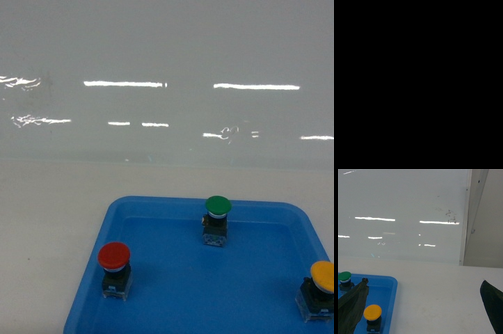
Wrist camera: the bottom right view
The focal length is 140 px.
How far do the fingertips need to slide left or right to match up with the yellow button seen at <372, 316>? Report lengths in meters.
0.093 meters left

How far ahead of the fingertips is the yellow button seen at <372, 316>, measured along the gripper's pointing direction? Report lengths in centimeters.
10.7 centimeters

